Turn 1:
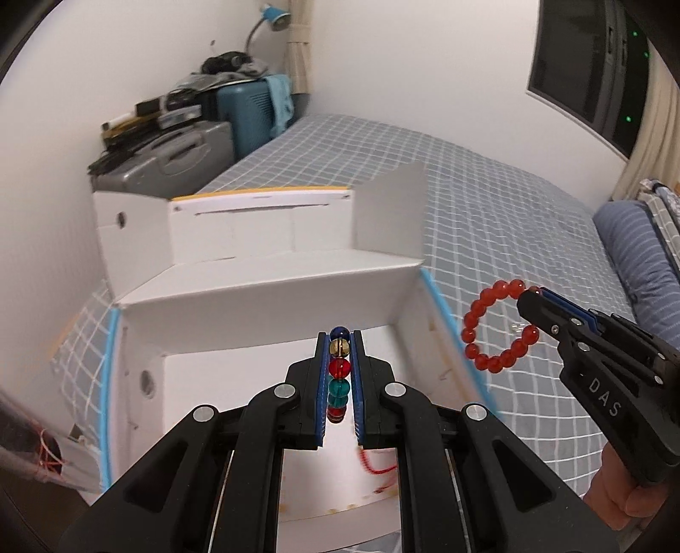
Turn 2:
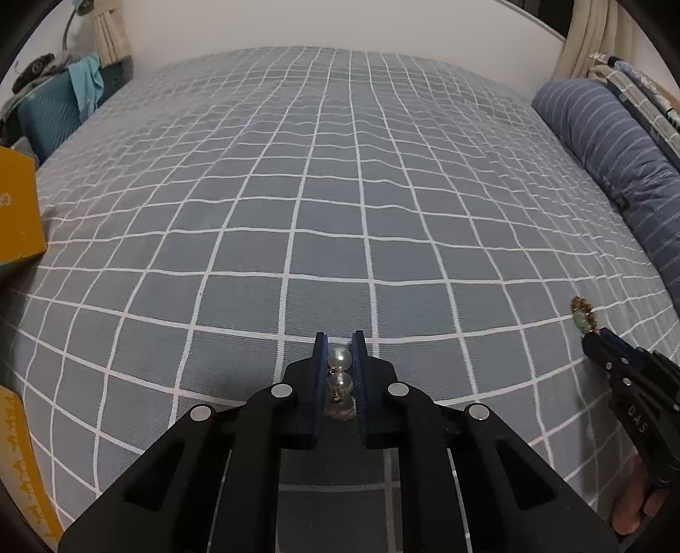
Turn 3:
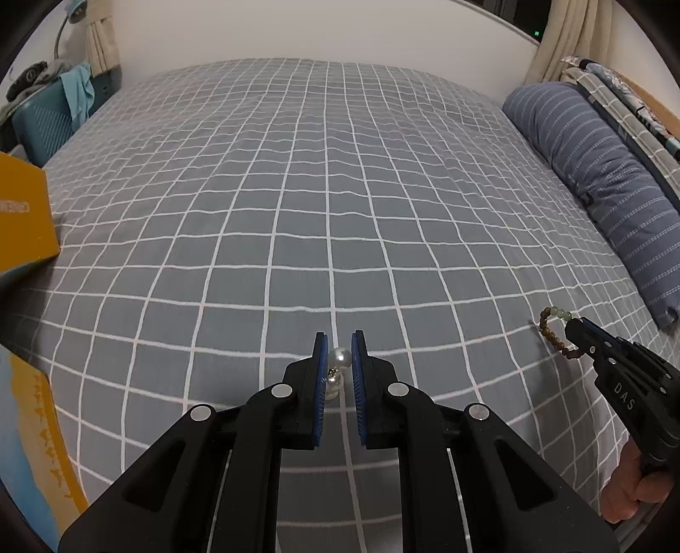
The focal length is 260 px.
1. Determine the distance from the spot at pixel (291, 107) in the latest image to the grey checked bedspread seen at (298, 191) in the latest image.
32.4cm or so.
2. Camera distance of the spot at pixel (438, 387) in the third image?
15.6cm or so.
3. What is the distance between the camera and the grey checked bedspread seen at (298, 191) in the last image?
Its depth is about 27.2cm.
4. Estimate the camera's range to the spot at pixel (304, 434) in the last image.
Around 6.2cm.
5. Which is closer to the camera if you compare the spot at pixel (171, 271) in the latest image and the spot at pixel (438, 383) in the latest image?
The spot at pixel (438, 383) in the latest image is the nearer one.
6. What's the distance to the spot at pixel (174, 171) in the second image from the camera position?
The depth is 21.9cm.
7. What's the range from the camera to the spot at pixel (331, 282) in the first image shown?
Its depth is about 25.9cm.
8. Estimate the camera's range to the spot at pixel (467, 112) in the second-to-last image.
About 44.2cm.
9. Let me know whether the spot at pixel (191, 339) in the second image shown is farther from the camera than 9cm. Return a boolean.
True
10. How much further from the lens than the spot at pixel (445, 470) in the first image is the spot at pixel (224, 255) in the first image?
Close to 38.0cm.
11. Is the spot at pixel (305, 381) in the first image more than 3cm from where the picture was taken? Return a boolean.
True
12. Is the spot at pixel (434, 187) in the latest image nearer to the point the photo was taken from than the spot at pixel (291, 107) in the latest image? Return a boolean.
True
